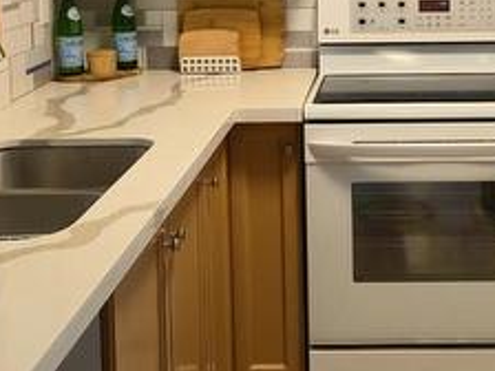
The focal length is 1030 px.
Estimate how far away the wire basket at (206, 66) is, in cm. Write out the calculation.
Opposite edges: (179, 66), (241, 65)
Physical size ~ 20.3 cm
Apparent size = sqrt((241 - 179)**2 + (66 - 65)**2) = 62 px
Distance from the camera = focal length * physical size / apparent size = 1030 * 20.3 / 62 = 337.2 cm
